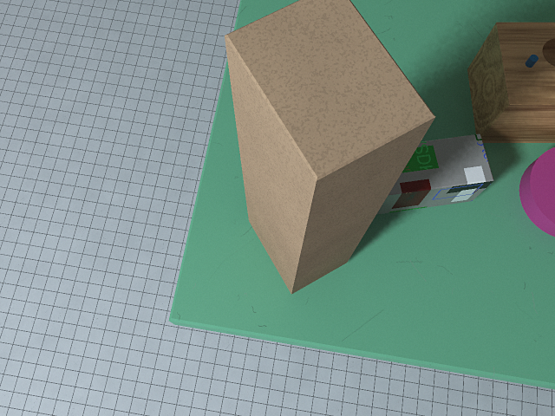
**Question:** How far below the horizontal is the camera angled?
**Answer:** 72 degrees

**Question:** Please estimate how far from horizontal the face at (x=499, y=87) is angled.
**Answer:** 90 degrees

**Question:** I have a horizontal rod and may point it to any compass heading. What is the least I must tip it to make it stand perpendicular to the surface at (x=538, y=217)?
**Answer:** 0 degrees

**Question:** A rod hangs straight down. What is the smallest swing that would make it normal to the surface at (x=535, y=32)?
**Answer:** 0 degrees

